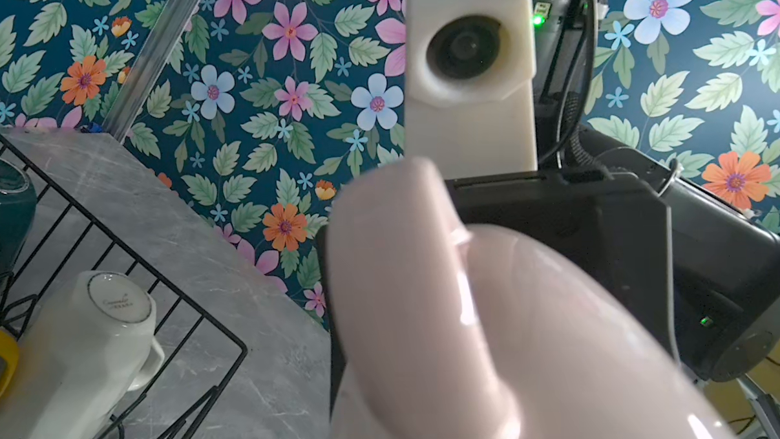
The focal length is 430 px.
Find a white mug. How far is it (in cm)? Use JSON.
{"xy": [89, 349], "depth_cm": 27.8}
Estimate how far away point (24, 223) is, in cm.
33.4
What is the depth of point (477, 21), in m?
0.130
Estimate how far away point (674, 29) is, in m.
0.637
